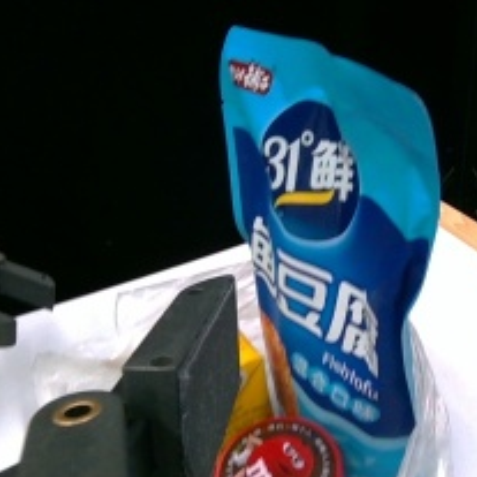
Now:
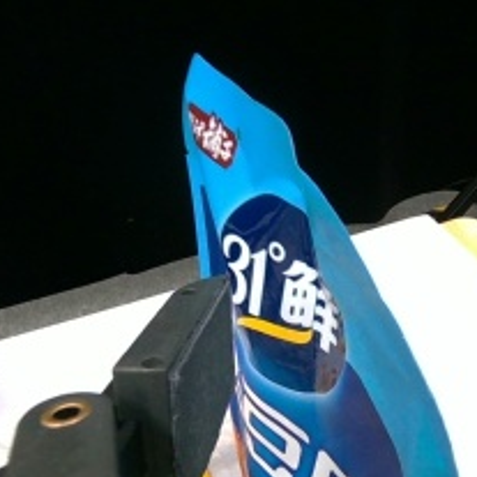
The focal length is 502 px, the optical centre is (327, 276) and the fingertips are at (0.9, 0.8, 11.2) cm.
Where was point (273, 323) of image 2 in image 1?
[304, 193]
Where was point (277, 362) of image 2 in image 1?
[312, 221]
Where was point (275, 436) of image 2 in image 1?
[305, 287]
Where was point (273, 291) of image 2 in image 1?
[305, 168]
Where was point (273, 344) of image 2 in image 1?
[304, 210]
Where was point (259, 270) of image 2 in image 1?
[294, 156]
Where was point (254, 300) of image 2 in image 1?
[290, 179]
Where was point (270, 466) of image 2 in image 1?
[301, 315]
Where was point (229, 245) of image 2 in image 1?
[269, 146]
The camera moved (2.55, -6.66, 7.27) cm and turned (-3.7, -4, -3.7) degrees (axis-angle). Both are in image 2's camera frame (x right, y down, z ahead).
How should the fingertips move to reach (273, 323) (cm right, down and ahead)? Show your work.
In image 1: (304, 193)
Lens distortion: small
Without the rotation = (304, 193) rotated by (3.7, 4, 3.7) degrees = (346, 159)
Shift in y = 159 - 323 = -164 px
Pixels from centre = 159 - 276 = -117 px
Depth = (focal length * move down - pixels from centre * move ahead) / shift = (502 * (-6.66) - (-117) * 7.27) / (-164) = (-3343.32 - (-850.59)) / (-164) = -2492.73 / (-164) = 15.2 cm
Right of the camera = (x - centre x) * depth / focal length = (273 - 327) * 15.2 / 502 = -1.6 cm
Down from the camera = (y - centre y) * depth / focal length = (323 - 276) * 15.2 / 502 = 1.4 cm
From the fingertips = (right, down, depth) - fingertips = (-1.6, 1.4, 15.2) - (0.9, 0.8, 11.2) = (-2.5, 0.6, 4.0) cm
Between the fingers? no
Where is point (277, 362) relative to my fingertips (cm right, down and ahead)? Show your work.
In image 1: (312, 221)
Lens distortion: small
Without the rotation = (312, 221) rotated by (3.7, 4, 3.7) degrees = (352, 188)
Shift in y = 188 - 362 = -174 px
Pixels from centre = 188 - 276 = -88 px
Depth = (focal length * move down - pixels from centre * move ahead) / shift = (502 * (-6.66) - (-88) * 7.27) / (-174) = (-3343.32 - (-639.76)) / (-174) = -2703.56 / (-174) = 15.5 cm
Right of the camera = (x - centre x) * depth / focal length = (277 - 327) * 15.5 / 502 = -1.5 cm
Down from the camera = (y - centre y) * depth / focal length = (362 - 276) * 15.5 / 502 = 2.7 cm
From the fingertips = (right, down, depth) - fingertips = (-1.5, 2.7, 15.5) - (0.9, 0.8, 11.2) = (-2.4, 1.9, 4.3) cm
Between the fingers? no
